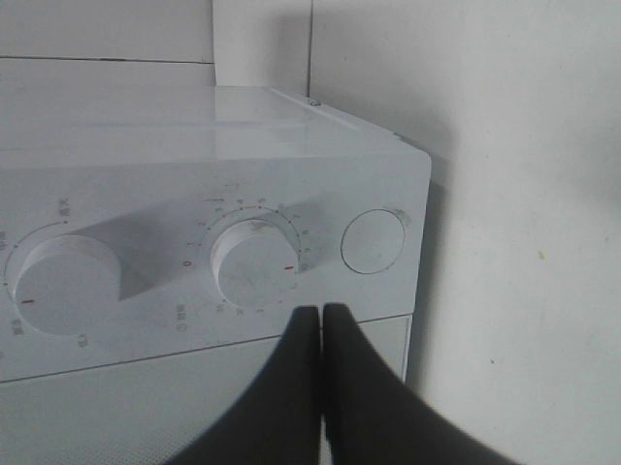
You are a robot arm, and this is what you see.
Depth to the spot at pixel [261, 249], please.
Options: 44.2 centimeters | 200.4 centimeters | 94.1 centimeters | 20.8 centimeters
20.8 centimeters
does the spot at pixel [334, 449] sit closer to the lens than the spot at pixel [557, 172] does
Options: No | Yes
Yes
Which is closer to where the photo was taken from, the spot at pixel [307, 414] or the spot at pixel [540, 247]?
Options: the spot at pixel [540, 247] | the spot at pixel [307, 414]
the spot at pixel [307, 414]
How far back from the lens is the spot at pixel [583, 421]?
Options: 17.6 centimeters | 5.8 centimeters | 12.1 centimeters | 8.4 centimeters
17.6 centimeters
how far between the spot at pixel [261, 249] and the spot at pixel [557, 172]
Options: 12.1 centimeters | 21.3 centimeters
12.1 centimeters
